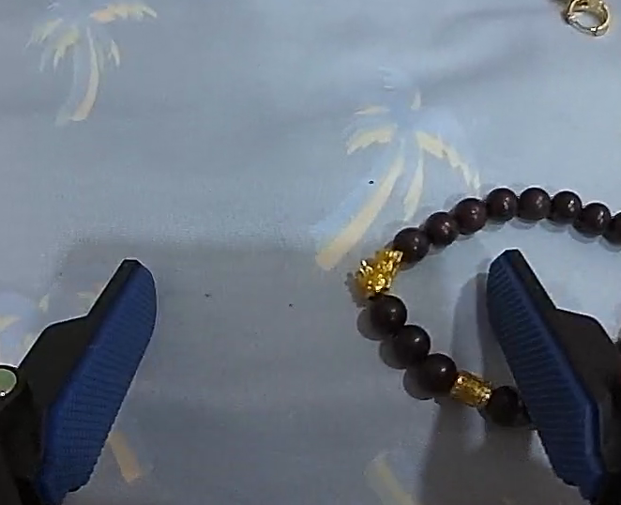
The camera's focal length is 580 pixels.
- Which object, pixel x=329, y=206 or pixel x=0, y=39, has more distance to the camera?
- Pixel x=0, y=39.
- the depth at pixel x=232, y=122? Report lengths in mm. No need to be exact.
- 143 mm.
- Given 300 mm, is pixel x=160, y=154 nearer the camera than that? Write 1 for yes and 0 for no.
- 1
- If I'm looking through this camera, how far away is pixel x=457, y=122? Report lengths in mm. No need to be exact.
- 140 mm.
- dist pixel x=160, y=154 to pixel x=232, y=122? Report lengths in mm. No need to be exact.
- 20 mm.
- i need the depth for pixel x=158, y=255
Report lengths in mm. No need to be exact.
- 130 mm.
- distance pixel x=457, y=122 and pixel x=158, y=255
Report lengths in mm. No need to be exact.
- 80 mm.
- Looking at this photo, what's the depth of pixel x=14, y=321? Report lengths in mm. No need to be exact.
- 124 mm.
